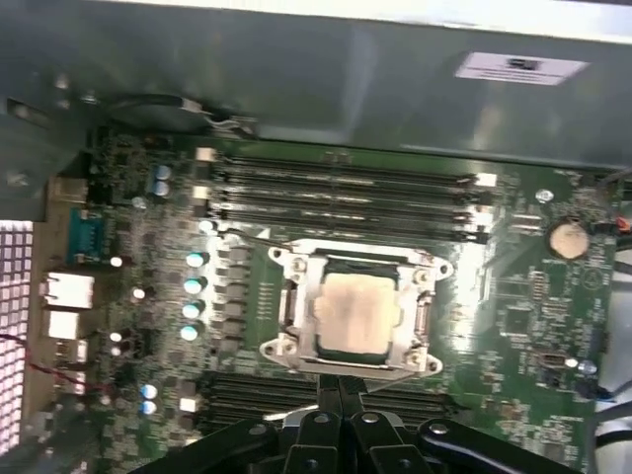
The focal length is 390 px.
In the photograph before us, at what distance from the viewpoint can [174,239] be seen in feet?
0.747

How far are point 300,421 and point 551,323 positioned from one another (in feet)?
0.593

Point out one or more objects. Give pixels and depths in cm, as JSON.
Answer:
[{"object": "cpu", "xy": [357, 314], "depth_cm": 21.8}]

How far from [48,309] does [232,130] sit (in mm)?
135

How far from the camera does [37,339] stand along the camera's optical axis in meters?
0.199

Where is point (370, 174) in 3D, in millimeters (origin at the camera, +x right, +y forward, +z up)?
(32, 222, 39)

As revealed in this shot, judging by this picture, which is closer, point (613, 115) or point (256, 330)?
point (613, 115)

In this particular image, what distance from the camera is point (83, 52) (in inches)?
5.14

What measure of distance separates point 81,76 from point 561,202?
24.7cm

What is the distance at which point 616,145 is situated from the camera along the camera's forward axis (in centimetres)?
17.6

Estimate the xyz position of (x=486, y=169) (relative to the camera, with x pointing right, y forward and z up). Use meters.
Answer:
(0.097, 0.221, 0.042)

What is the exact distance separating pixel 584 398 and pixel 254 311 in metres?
0.198

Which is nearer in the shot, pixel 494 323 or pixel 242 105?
pixel 242 105

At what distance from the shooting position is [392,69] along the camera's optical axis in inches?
4.81

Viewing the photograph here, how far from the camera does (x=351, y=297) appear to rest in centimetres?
21.8

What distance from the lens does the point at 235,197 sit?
0.224m

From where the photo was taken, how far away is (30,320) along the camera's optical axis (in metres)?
0.193

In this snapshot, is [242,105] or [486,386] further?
[486,386]
